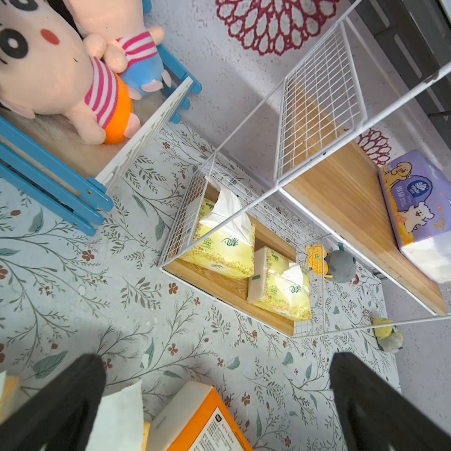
Q1. Viewing the camera frame correctly, on which side of the gripper is the lavender tissue pack, right or left?
1: right 2: left
A1. 1: right

Q2. Which side of the image, left or right, is farther from the lavender tissue pack?
1: right 2: left
A2. 2: left

